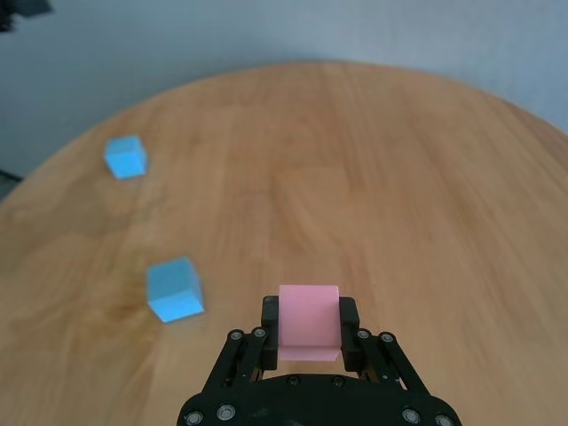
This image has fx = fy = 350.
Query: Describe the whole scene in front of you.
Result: A black gripper is holding a pink block over a light brown table with a curved edge. Two blue blocks sit on the left side of the table, one farther back than the other. Beyond the table is a plain, pale blue-grey surface.
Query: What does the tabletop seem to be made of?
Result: Wood, or something wood-look
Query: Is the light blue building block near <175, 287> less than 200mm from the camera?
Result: nope
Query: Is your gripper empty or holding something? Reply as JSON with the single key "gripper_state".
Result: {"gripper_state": "holding something"}
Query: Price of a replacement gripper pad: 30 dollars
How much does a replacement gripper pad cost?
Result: A replacement gripper pad costs 30 dollars.
